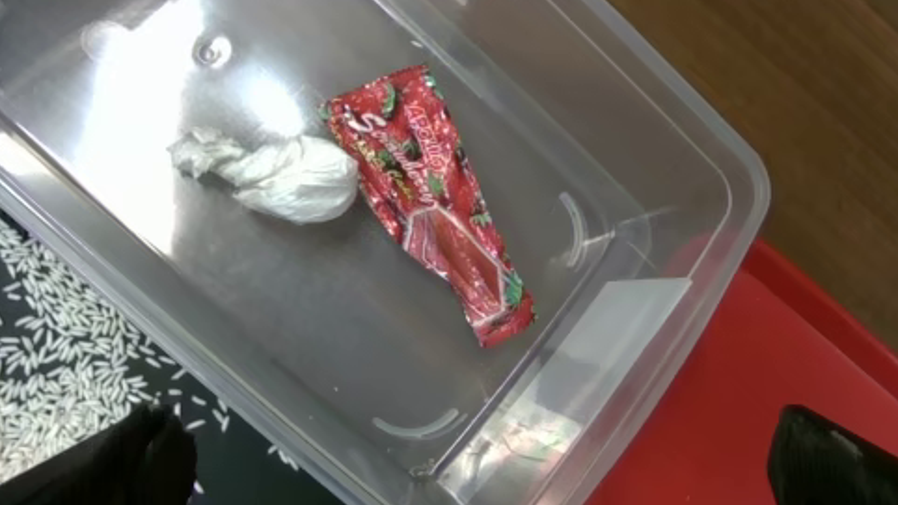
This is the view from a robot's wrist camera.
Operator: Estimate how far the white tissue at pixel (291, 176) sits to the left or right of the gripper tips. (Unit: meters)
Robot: 0.077m left.
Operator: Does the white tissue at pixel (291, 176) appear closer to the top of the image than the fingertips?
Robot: Yes.
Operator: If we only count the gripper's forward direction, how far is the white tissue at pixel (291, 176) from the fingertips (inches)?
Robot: Roughly 6.2in.
